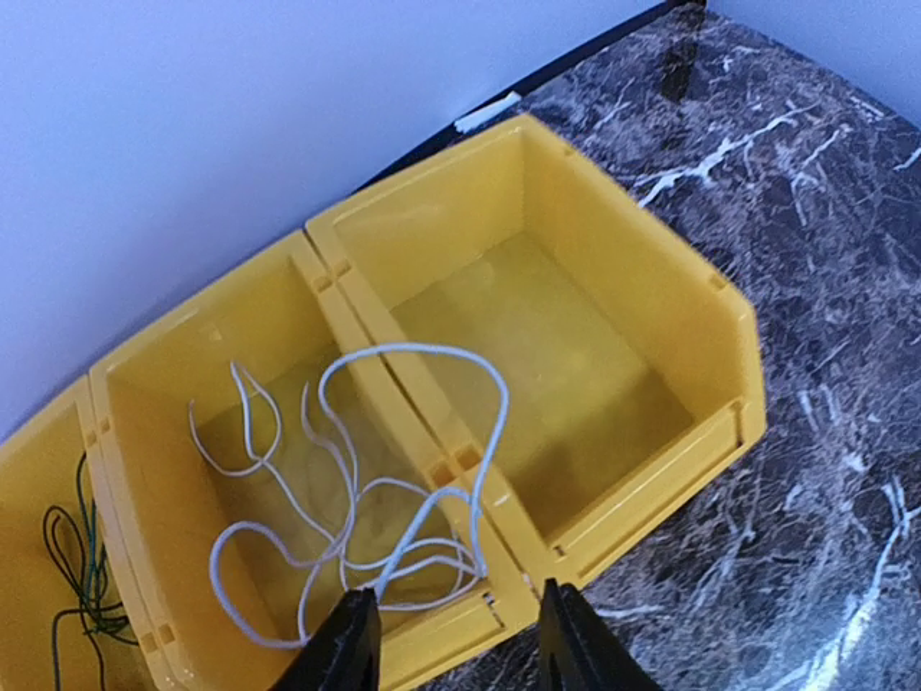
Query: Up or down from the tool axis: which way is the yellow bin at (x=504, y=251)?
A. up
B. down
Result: A. up
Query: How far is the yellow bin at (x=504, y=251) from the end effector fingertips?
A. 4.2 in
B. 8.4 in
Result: B. 8.4 in
